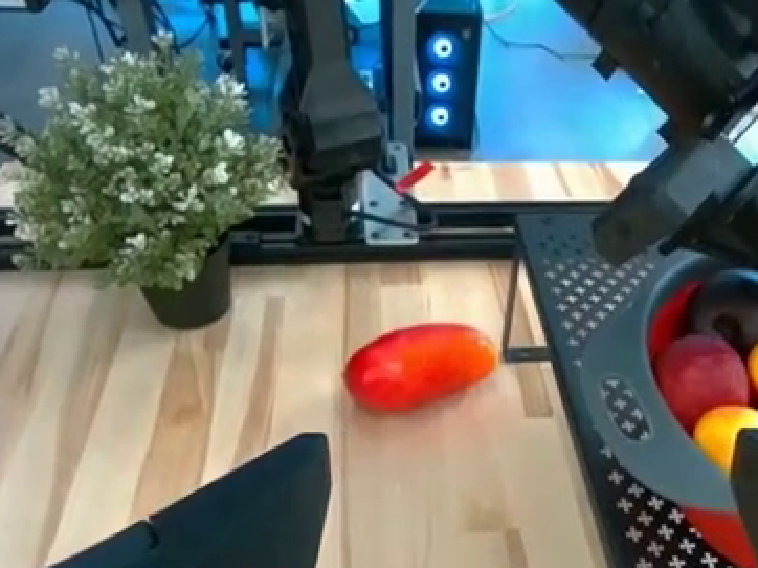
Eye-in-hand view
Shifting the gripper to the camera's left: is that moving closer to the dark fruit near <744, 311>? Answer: no
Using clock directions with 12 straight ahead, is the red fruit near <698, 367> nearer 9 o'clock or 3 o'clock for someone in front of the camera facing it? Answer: 9 o'clock
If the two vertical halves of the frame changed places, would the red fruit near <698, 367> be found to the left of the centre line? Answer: yes
